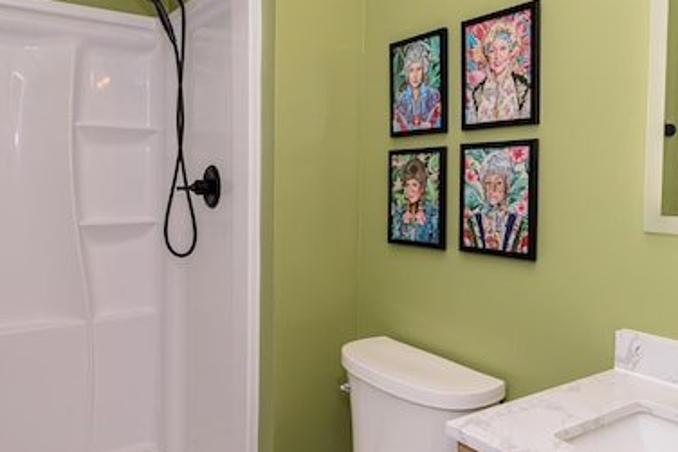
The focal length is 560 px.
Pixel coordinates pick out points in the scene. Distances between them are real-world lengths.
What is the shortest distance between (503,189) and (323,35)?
0.74 m

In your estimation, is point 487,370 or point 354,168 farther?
point 354,168

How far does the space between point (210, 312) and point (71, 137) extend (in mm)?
923

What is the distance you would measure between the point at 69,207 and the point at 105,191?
154 mm

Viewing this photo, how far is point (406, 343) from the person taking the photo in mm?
1645

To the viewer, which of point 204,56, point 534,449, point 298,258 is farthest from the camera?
point 204,56

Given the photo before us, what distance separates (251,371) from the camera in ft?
5.67

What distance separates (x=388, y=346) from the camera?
1570mm

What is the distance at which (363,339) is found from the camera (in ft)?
5.62

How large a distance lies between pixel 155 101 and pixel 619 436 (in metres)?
2.09

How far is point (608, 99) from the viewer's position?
112 cm

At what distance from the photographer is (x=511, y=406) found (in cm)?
99

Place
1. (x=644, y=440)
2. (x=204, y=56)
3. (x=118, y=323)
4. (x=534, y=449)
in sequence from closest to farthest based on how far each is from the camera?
1. (x=534, y=449)
2. (x=644, y=440)
3. (x=204, y=56)
4. (x=118, y=323)

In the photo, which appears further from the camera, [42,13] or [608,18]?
[42,13]

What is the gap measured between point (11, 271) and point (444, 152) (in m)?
1.73

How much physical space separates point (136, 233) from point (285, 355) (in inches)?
42.9

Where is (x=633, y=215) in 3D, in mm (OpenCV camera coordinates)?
(583, -23, 1099)

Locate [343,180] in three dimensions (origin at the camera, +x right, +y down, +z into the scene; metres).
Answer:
(0.02, -0.14, 1.76)

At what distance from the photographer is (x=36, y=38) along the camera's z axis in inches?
83.5

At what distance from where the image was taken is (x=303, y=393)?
171 cm

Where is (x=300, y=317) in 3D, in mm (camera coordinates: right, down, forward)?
(-115, 273, 1692)

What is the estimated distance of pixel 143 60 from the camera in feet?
7.69
